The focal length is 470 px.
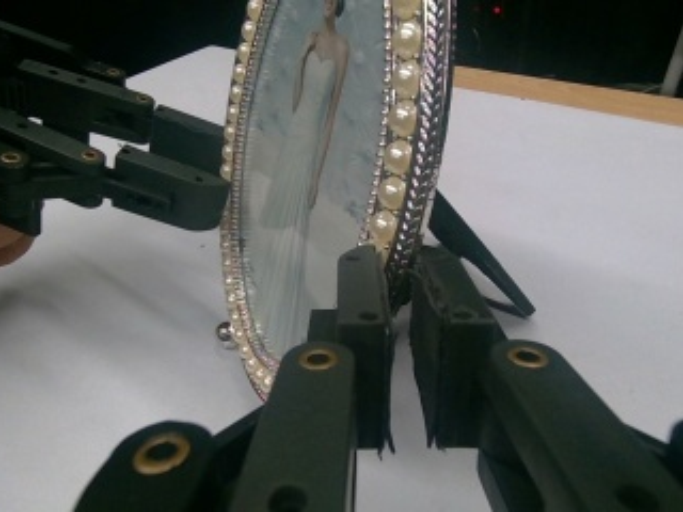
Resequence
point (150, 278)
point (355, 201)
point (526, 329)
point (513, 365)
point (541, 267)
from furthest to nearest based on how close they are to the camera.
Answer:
point (150, 278) → point (541, 267) → point (526, 329) → point (355, 201) → point (513, 365)

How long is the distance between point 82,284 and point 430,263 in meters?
0.226

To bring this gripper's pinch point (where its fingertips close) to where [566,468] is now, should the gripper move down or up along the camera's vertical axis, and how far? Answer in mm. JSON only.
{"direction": "down", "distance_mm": 17}

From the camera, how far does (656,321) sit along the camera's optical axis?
196 millimetres

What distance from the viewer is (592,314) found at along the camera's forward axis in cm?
20.3

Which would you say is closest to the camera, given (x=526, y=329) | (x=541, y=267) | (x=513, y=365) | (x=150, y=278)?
(x=513, y=365)

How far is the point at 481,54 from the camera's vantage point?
1.680 m

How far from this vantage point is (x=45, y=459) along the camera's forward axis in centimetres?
18.0

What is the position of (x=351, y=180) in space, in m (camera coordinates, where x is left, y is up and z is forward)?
(-0.003, 0.023, 0.139)

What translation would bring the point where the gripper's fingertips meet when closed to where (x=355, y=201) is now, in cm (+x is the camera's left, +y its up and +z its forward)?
(0.8, 2.3, 2.5)

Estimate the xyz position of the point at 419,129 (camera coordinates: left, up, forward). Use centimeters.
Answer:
(-1.7, 2.7, 9.9)

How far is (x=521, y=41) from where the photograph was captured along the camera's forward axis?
1570mm

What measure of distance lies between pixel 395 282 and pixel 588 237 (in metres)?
0.176

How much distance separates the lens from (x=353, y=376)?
0.214ft

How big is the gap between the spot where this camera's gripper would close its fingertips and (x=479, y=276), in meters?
0.129

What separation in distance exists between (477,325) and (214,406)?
0.474ft

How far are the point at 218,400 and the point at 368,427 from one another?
12.9 cm

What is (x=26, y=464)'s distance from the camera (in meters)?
0.179

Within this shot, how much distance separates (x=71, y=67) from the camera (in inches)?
7.97

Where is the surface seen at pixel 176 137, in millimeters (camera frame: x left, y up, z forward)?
(71, 51, 201)

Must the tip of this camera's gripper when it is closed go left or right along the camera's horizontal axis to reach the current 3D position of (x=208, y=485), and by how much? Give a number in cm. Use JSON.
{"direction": "left", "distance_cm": 2.8}

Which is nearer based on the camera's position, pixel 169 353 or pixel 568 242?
pixel 169 353

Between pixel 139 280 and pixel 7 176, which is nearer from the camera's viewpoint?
pixel 7 176

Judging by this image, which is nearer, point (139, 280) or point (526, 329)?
point (526, 329)

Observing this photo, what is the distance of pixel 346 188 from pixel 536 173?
7.63 inches

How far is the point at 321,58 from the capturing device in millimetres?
147

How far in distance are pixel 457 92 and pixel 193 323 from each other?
0.967ft
